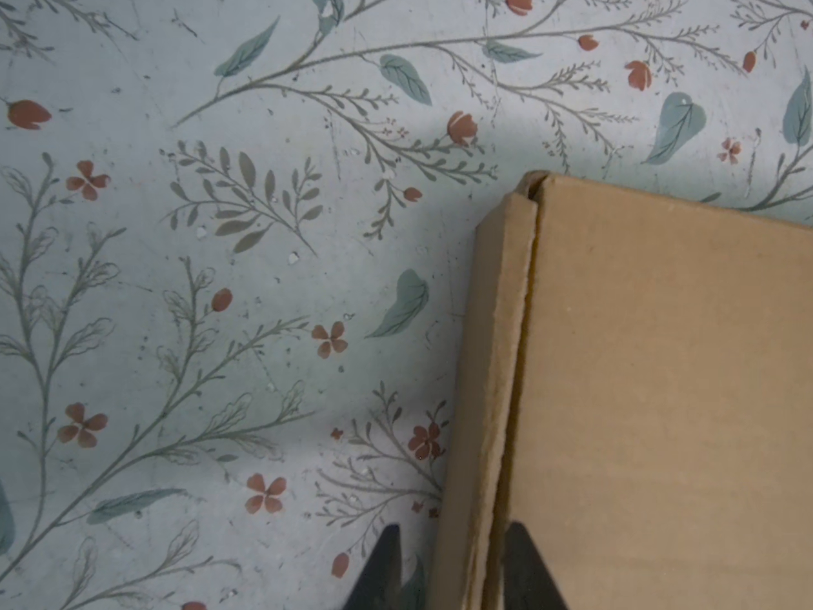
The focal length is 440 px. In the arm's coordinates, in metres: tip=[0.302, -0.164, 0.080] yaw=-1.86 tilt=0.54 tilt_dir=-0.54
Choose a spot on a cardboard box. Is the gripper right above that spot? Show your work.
Cardboard box: pixel (762, 412)
Where the gripper would land: (420, 460)
Offset right in the image ≈ 0.093 m
Offset up in the image ≈ 0.023 m
Image right, in the arm's axes = (cos(yaw), sin(yaw)) = (cos(-1.86), sin(-1.86)) = (-0.285, -0.958)
Image up, in the arm's axes = (-sin(yaw), cos(yaw)) = (0.958, -0.285)
Move = offset right · image right + offset up · image up = 0.093 · (-0.285, -0.958) + 0.023 · (0.958, -0.285) = (-0.004, -0.096) m
New position = tip + move = (0.302, -0.164) + (-0.004, -0.096) = (0.298, -0.260) m
Length of the move = √((-0.004)² + (-0.096)²) = 0.096 m
Lined up (within 0.02 m)? 0.096 ≥ 0.02, so no
